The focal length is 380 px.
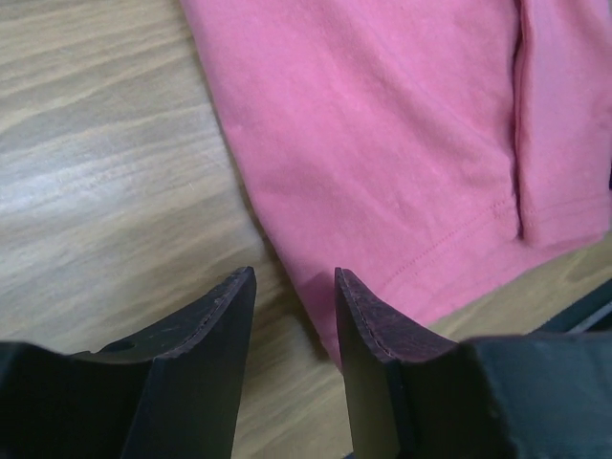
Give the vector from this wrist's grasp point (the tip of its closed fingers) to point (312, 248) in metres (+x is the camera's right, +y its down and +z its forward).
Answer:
(0.007, -0.010, 0.014)

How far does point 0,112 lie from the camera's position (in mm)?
125

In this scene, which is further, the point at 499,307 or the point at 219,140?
the point at 499,307

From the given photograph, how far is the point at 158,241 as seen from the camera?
0.145 m

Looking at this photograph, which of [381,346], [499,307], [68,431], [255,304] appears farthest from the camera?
[499,307]

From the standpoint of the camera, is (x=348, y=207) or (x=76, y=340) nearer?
(x=76, y=340)

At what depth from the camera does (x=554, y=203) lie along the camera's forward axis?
0.203 metres

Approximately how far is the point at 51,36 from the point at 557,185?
243 millimetres

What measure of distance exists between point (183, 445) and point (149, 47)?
13.5 centimetres

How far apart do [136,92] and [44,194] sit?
4.9 cm

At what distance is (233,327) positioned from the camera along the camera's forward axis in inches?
4.22

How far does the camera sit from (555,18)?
204mm

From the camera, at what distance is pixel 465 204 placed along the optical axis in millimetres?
191

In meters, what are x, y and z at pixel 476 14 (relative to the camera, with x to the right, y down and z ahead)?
(0.084, -0.111, 0.186)

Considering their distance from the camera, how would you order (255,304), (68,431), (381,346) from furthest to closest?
1. (255,304)
2. (381,346)
3. (68,431)

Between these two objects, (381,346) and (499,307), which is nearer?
(381,346)

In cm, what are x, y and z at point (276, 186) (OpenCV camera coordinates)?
(-1.3, -2.0, 15.6)

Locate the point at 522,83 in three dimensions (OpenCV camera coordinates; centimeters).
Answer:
(11.2, -7.9, 19.4)

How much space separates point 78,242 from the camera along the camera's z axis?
0.135 metres

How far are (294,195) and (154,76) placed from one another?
0.231 feet

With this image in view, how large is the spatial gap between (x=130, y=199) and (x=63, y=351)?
2.38 inches

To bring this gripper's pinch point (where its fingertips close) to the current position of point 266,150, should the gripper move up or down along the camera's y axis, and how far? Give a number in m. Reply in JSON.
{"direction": "up", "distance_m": 0.051}

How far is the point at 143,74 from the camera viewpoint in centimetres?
14.0

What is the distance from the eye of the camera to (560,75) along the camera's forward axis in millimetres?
207

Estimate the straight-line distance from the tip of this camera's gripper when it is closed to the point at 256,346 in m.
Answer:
0.038

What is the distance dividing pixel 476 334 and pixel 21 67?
0.233 meters

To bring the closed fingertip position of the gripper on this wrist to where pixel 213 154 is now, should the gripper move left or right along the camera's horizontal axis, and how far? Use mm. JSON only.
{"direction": "left", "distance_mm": 32}
